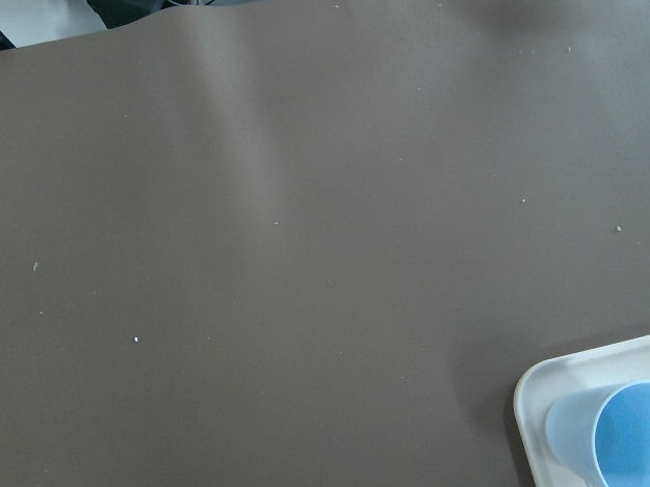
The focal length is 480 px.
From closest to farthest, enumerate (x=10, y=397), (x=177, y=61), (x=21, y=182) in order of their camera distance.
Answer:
(x=10, y=397), (x=21, y=182), (x=177, y=61)

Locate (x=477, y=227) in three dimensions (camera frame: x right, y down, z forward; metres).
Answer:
(0.124, -0.013, 0.394)

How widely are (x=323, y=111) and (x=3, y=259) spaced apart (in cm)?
28.4

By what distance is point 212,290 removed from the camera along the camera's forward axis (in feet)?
1.236

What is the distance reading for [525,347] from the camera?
0.371 m

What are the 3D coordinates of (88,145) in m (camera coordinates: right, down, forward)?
(-0.197, -0.082, 0.404)

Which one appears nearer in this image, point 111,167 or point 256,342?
point 256,342

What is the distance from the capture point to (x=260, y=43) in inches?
17.01

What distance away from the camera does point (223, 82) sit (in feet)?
1.383

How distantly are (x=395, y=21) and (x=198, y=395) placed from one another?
1.187ft

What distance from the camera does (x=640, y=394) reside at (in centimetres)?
32.0

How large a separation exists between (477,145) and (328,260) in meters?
0.162

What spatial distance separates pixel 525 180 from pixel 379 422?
0.230 metres

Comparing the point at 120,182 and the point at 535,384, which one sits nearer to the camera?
the point at 535,384

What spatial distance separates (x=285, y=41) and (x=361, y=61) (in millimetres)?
70

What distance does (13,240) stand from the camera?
383mm

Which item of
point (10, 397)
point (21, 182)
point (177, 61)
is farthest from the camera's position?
point (177, 61)

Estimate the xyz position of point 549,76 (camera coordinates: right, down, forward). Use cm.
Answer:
(19.9, -14.9, 43.0)

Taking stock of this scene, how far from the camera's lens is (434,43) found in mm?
436

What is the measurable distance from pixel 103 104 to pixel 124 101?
18 mm

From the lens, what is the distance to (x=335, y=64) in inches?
16.86

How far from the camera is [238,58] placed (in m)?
0.428
